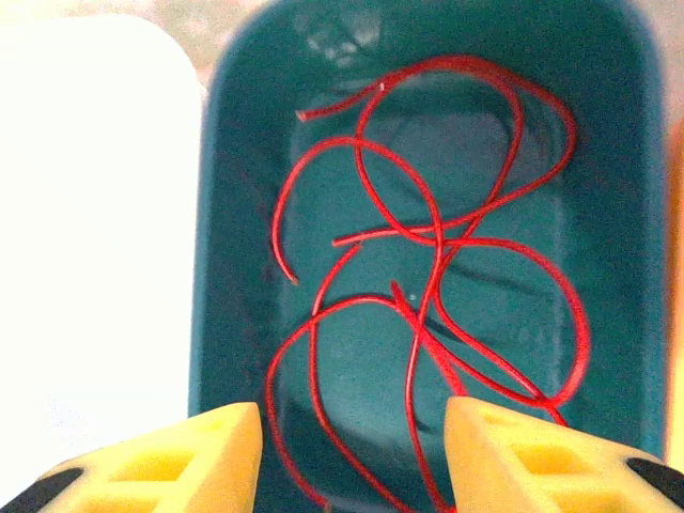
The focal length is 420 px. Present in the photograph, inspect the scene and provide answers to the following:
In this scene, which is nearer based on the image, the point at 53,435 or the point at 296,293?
the point at 296,293

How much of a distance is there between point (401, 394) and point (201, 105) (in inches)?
6.38

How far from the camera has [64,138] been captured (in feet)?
0.84

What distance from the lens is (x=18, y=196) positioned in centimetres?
24.7

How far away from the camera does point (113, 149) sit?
9.99 inches

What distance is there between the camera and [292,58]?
186 millimetres

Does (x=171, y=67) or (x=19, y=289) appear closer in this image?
(x=171, y=67)

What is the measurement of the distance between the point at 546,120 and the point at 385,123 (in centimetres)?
7.7

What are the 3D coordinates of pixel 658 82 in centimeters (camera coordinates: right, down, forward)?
(10.0, -5.6, 13.2)

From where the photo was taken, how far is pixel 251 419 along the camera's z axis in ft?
0.28

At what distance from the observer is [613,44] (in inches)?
5.60

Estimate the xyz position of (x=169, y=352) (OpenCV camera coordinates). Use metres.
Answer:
(-0.101, 0.055, 0.239)

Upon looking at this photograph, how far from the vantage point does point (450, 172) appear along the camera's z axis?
206mm

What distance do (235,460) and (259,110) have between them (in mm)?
157

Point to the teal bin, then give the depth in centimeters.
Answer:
(219,268), 17.6 centimeters

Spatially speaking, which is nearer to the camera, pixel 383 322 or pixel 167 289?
pixel 383 322

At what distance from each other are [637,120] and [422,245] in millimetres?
100

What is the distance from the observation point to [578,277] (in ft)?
0.58

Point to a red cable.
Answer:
(435, 244)
